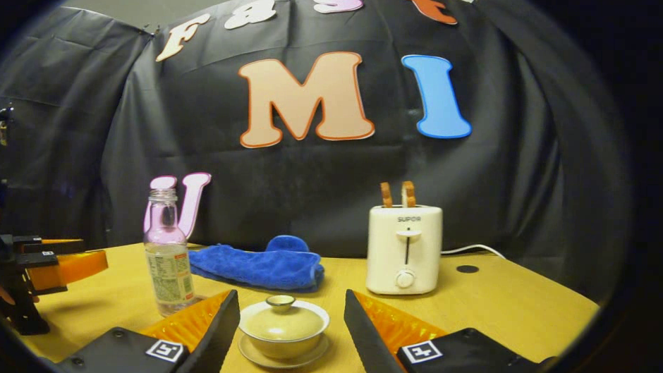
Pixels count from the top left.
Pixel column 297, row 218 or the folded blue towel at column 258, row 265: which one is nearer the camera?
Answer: the folded blue towel at column 258, row 265
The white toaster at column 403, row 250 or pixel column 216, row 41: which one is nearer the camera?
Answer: the white toaster at column 403, row 250
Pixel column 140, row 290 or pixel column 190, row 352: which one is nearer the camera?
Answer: pixel column 190, row 352
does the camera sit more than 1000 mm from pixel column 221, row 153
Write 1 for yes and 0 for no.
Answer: 0
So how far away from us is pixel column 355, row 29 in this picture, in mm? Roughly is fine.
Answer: 617 mm
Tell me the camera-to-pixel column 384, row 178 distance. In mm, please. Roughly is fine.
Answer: 606 mm
